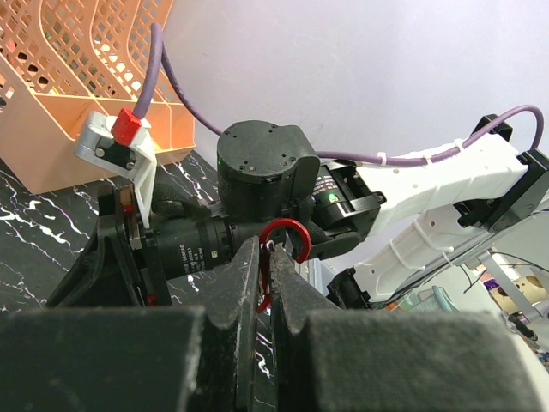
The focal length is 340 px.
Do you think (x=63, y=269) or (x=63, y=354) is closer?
(x=63, y=354)

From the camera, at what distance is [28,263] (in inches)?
12.36

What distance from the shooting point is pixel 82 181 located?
421 mm

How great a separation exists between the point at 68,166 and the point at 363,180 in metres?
0.312

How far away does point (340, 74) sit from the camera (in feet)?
2.210

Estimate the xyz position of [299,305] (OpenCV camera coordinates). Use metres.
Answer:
(0.007, 0.023, 0.079)

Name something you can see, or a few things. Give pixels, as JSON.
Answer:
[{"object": "keyring", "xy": [287, 221]}]

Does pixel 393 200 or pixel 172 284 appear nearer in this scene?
pixel 393 200

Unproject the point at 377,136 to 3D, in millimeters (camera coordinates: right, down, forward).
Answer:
(235, -155, 719)

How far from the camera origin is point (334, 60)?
26.11 inches

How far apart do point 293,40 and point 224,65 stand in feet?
0.486

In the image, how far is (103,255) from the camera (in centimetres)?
22.8

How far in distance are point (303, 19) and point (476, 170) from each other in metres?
0.470

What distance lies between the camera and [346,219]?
0.924 ft

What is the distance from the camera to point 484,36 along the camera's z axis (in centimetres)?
61.3

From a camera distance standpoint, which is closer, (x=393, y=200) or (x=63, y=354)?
(x=63, y=354)

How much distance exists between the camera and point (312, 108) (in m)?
0.709

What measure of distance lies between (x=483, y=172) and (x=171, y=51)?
614 millimetres
